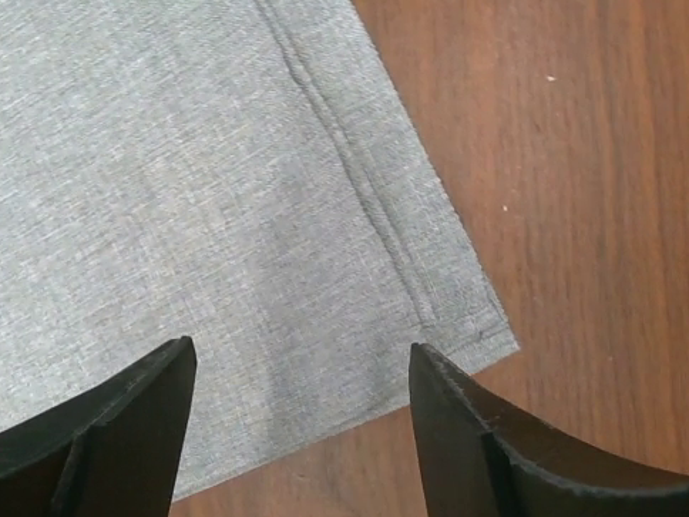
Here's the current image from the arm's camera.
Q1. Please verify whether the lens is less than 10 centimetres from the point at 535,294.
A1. nope

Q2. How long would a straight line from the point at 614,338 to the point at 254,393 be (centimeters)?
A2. 13.6

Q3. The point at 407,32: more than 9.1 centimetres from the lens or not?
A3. yep

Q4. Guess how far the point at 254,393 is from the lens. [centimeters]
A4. 21.4

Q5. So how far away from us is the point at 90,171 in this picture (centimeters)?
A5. 21.6

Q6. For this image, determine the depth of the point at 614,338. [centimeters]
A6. 20.4

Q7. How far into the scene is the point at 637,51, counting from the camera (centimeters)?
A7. 19.9

